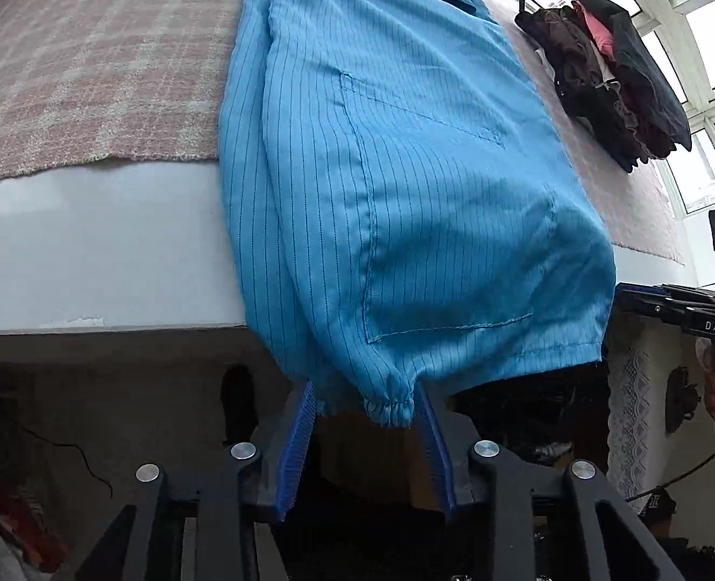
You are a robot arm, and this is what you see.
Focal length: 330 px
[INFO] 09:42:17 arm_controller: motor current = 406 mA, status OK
Question: What's the camera's distance to the blue pinstriped garment at <396, 178>?
Answer: 6.3 inches

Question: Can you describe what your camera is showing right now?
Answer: My open gripper is at the gathered edge of a striped piece of clothing hanging over the side of a table with a plaid cover, with a heap of dark clothes and windows at the upper right and another gripper partly in view at the right edge.

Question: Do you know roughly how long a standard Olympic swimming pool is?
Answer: A standard Olympic swimming pool is 50 metres long.

Question: Looking at this photo, what's the depth of the plaid-covered table at <91, 246>?
Answer: 4.5 inches

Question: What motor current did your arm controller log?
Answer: The logged motor current was 406 mA.

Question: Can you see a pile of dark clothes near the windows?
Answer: Yes, at the upper right.

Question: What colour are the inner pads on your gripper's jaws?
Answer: The inner pads on my gripper's jaws are blue.

